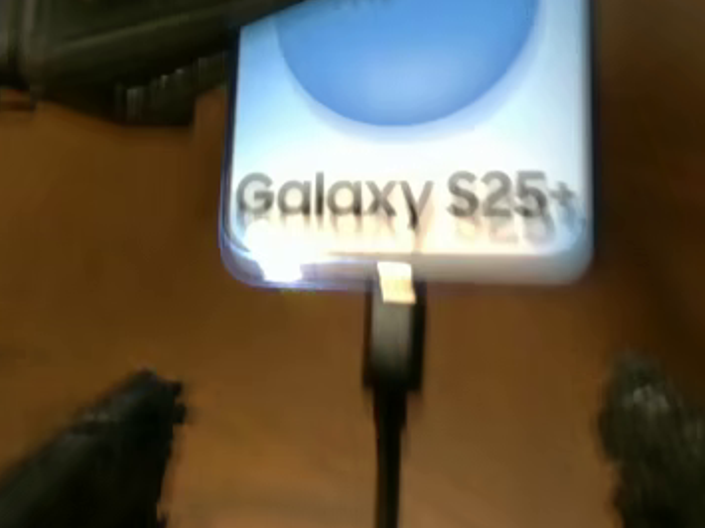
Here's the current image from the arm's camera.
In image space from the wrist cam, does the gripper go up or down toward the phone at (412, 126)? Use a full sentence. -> In this camera frame, the fingers aim at the phone once they move up.
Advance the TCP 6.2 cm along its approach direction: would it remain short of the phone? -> no
